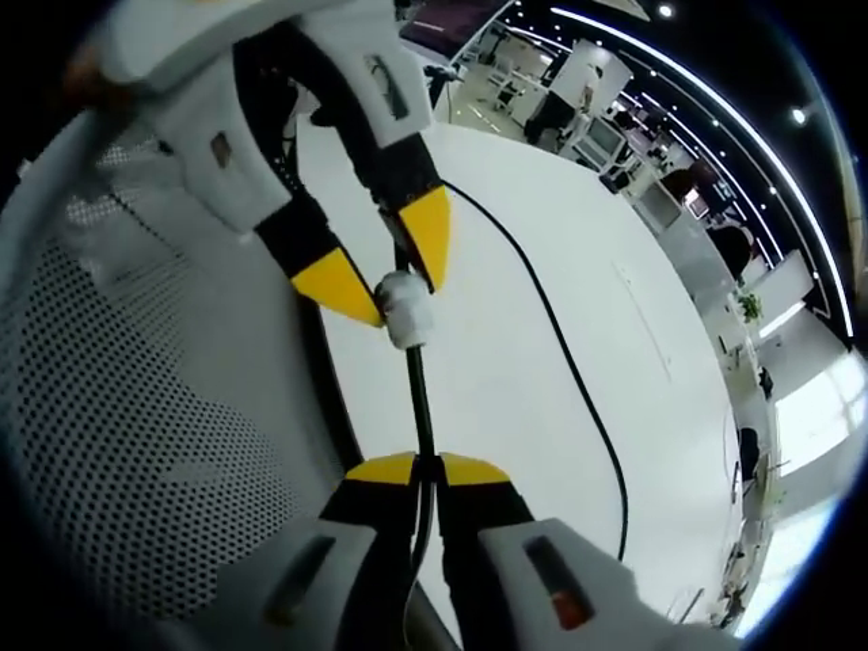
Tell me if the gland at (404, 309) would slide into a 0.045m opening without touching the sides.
yes
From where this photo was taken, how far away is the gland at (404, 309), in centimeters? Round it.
11cm
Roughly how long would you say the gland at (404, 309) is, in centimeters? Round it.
3cm
